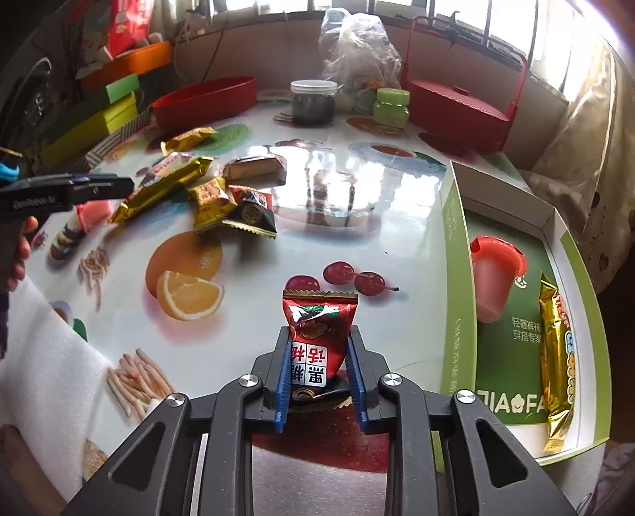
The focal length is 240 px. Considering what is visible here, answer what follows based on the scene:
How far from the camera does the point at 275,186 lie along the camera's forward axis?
0.701 ft

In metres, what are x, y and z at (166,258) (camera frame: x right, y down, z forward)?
(-0.116, -0.009, 0.163)

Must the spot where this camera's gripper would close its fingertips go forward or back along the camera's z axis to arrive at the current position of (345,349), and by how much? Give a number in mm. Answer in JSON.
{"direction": "back", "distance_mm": 22}

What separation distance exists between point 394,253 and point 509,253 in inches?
3.26

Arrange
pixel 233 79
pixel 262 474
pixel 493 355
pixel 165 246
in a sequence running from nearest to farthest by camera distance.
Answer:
1. pixel 262 474
2. pixel 493 355
3. pixel 165 246
4. pixel 233 79

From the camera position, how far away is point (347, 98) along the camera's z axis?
0.337m

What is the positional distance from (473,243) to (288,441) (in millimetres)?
159

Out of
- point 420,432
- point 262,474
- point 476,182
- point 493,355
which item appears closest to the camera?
point 420,432

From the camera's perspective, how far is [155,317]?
135 millimetres

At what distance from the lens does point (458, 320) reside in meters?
0.117

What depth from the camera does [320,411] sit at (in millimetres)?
109

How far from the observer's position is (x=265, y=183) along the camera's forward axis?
216 millimetres

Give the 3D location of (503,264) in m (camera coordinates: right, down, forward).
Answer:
(0.116, -0.003, 0.119)

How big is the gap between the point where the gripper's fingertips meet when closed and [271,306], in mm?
35

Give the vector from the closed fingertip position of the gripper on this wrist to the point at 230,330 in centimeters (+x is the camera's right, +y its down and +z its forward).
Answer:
(-5.1, -0.1, 0.4)

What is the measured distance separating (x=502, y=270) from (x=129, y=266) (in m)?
0.272

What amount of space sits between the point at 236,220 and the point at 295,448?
0.472ft

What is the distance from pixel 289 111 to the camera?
1.176ft

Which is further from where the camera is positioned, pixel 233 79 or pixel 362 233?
pixel 233 79

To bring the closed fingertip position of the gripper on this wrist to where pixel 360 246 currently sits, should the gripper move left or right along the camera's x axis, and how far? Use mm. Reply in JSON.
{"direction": "right", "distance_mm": 30}

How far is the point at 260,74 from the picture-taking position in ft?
1.539

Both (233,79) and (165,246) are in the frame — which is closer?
(165,246)

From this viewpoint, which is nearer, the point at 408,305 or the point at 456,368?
the point at 456,368

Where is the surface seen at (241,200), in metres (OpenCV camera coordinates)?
(-0.057, -0.053, 0.173)

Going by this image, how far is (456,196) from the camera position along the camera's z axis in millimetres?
163

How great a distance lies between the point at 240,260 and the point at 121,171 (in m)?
0.296

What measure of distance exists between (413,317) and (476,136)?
36.0 cm
